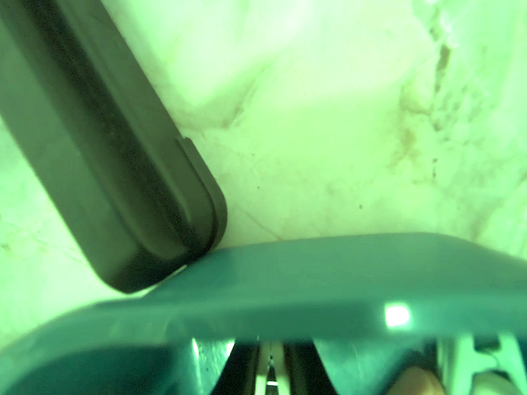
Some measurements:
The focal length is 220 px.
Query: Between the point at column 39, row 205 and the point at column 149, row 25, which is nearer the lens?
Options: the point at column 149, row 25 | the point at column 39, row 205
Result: the point at column 149, row 25
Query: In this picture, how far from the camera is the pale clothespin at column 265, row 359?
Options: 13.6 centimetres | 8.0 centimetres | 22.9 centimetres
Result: 8.0 centimetres
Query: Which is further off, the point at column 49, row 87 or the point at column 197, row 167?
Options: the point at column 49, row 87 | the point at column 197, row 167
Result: the point at column 197, row 167
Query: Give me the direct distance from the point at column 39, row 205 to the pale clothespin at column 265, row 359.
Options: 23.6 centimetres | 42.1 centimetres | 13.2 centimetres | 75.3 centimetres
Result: 13.2 centimetres
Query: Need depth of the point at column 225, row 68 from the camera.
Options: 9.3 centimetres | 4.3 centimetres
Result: 9.3 centimetres
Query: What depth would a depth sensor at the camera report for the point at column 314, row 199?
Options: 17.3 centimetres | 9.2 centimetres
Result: 9.2 centimetres
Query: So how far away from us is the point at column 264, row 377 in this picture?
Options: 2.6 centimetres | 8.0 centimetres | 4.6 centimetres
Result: 8.0 centimetres
